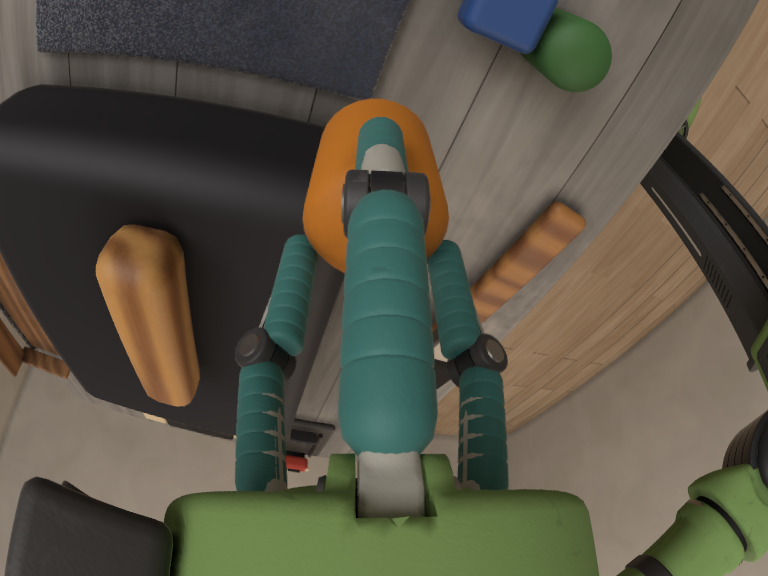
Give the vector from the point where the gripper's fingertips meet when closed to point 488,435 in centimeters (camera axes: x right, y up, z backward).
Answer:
(3.1, -5.8, 3.5)

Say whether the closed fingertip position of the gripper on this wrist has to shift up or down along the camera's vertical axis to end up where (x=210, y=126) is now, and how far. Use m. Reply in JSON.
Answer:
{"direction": "up", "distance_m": 0.090}

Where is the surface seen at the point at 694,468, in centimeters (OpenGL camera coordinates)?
(154.4, -89.8, -130.3)

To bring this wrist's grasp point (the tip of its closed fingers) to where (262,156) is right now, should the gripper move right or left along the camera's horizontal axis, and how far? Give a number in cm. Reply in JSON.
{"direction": "left", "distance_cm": 7.2}

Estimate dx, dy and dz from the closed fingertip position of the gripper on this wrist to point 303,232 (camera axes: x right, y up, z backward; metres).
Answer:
(-0.046, 0.015, -0.096)

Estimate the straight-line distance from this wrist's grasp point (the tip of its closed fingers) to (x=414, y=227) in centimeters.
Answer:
6.8

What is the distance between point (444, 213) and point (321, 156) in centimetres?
5.1

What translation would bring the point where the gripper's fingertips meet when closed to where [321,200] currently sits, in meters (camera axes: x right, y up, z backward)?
(-0.017, 0.010, 0.010)

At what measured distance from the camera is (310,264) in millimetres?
135

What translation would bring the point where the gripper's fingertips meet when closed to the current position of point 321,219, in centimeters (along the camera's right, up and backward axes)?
(-1.8, 0.4, 0.7)

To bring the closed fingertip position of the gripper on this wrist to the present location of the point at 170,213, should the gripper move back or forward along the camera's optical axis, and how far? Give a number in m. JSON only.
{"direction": "forward", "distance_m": 0.079}

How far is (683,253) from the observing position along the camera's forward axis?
137.9 cm

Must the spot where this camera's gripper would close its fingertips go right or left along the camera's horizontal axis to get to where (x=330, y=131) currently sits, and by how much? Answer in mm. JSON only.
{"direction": "left", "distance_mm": 19}

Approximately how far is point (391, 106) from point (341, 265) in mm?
72

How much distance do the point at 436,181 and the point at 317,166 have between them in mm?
43

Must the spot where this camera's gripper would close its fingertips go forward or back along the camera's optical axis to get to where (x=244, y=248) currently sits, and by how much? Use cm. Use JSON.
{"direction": "forward", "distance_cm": 10.3}

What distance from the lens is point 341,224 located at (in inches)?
4.81

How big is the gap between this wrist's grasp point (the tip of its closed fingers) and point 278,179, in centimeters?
11.3

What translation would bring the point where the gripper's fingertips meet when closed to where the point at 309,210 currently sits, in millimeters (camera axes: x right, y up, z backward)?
(-22, 8, 5)

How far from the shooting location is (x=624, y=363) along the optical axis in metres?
1.990
